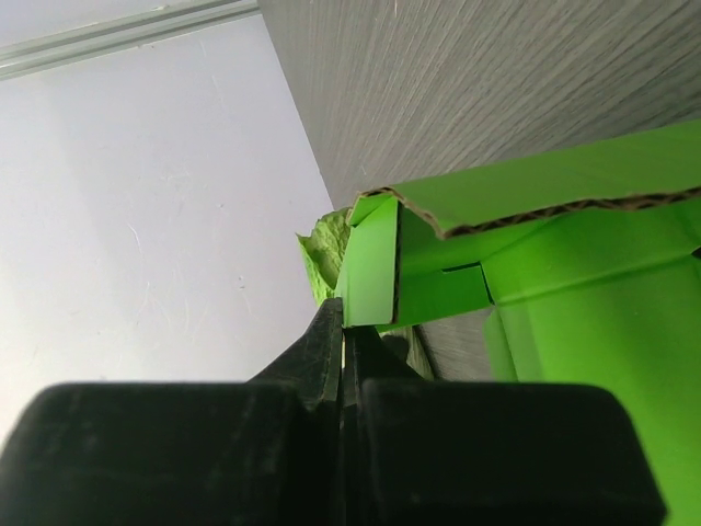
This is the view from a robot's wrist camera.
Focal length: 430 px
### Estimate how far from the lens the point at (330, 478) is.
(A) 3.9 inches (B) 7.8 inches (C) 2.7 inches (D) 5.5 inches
C

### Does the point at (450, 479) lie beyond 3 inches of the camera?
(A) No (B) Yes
A

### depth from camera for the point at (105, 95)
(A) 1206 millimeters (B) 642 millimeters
B

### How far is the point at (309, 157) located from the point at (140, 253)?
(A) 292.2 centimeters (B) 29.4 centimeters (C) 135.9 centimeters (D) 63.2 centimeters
B

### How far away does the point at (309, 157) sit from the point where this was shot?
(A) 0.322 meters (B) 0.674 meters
B

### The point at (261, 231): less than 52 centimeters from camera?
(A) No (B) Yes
A

